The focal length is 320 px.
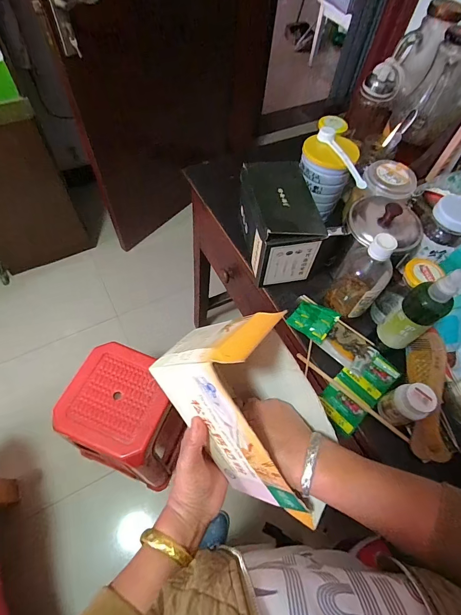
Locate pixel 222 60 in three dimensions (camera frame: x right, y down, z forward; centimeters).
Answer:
(-4.0, -115.7, 151.4)

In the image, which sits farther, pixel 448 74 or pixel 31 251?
pixel 31 251

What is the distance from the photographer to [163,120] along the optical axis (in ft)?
5.051

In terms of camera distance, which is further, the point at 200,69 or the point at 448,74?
the point at 200,69

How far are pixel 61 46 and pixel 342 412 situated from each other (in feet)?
3.917

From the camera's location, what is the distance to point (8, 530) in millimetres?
1124

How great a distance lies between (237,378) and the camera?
0.430 meters

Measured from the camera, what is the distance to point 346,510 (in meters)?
0.293

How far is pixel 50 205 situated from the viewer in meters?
1.548

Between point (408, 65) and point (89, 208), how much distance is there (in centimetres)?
150.6

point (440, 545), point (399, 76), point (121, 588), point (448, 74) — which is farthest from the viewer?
point (399, 76)

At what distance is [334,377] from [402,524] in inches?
10.59

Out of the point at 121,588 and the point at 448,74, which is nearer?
the point at 121,588

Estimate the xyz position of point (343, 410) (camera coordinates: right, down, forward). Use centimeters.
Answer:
(17.4, 15.9, 49.7)

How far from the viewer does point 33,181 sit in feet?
4.669

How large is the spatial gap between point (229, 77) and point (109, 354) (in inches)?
58.16

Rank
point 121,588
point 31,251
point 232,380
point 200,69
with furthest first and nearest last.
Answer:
1. point 31,251
2. point 200,69
3. point 232,380
4. point 121,588

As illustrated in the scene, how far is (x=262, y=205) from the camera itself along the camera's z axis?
522 millimetres

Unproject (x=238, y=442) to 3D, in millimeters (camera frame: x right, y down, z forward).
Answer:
(8, 133, 320)

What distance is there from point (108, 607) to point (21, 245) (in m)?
1.731

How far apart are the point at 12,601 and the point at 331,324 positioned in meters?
1.392

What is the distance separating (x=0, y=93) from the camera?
1122mm

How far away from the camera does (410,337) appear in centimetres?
47.7
